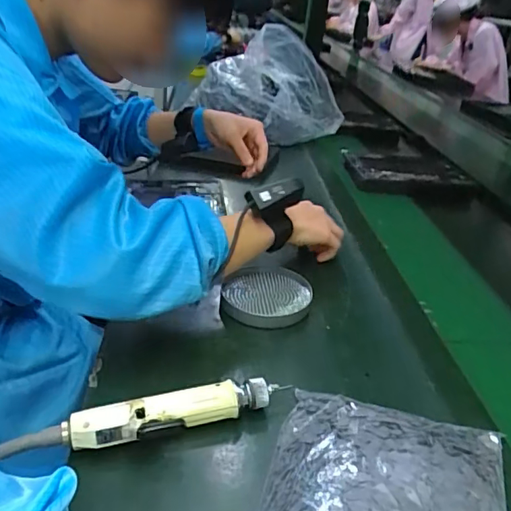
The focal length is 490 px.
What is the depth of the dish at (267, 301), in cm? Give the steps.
Endpoints: (220, 297), (313, 297)
Actual span ≈ 11.8 cm
Span in the image = 313 − 220 = 93 px
Depth = focal length × actual span ÷ span in the image = 490 × 11.8 ÷ 93 = 62.2 cm
